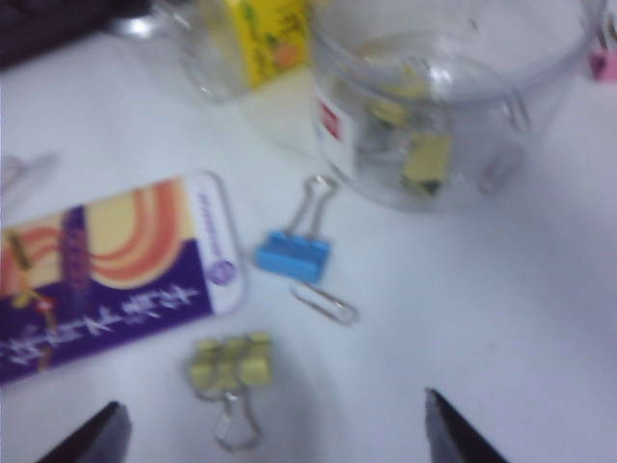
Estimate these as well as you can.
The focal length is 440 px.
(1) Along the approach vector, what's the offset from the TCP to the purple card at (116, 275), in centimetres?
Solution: Roughly 7.6 centimetres
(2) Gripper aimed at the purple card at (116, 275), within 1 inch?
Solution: No
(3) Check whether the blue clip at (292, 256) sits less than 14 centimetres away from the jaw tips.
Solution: Yes
